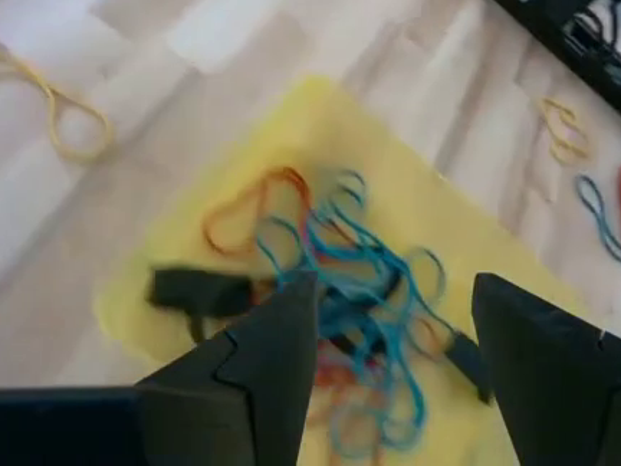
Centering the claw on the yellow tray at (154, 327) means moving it 119 mm to the left and 88 mm down.
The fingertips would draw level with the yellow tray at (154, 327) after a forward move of 116 mm.
